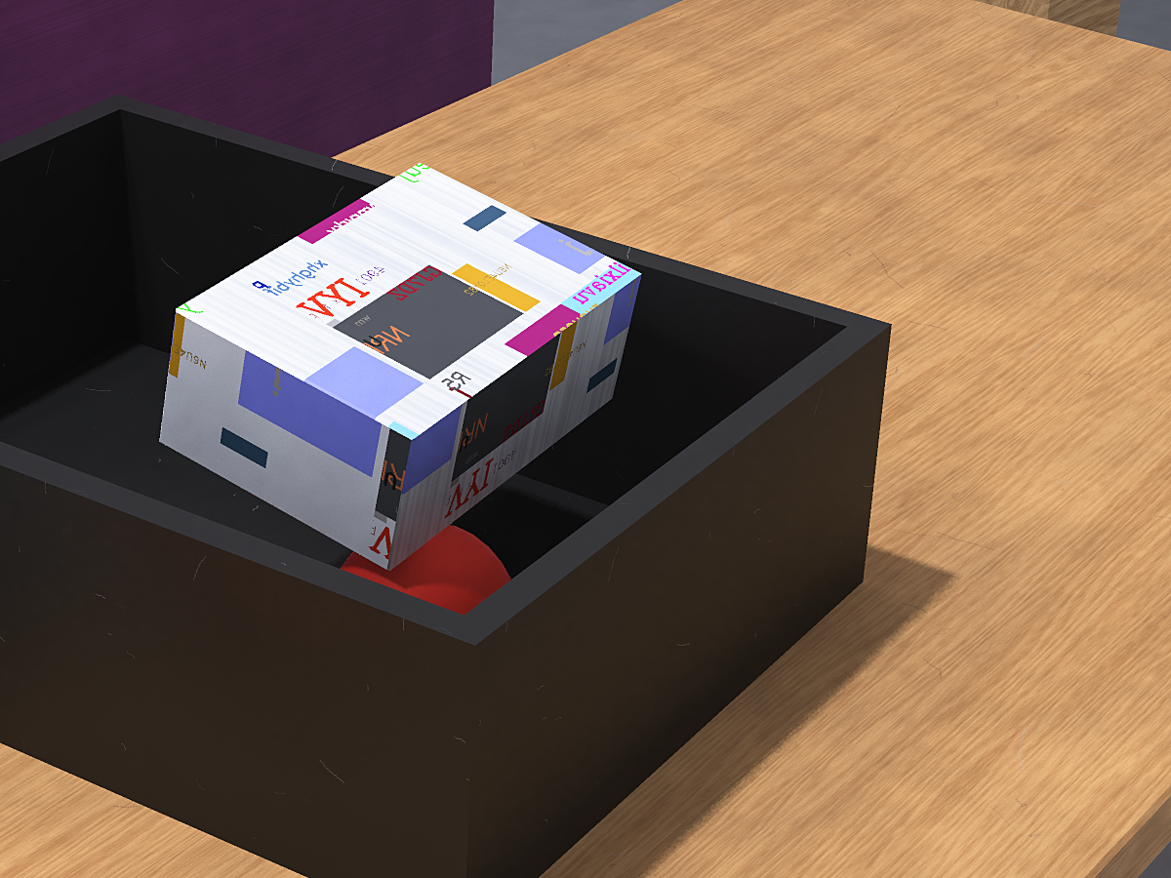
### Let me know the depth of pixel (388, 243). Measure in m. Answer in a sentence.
Pixel (388, 243) sits about 1.103 meters away.

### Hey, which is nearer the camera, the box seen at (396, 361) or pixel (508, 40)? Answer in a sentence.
The box seen at (396, 361) is closest.

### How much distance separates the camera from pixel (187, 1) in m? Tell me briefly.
Around 1.826 meters.

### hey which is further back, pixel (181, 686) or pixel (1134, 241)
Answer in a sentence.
It would be pixel (1134, 241).

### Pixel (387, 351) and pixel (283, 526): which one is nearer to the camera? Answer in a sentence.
Pixel (387, 351) is closer.

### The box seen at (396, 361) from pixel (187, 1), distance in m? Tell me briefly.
Looks like 0.848 meters.

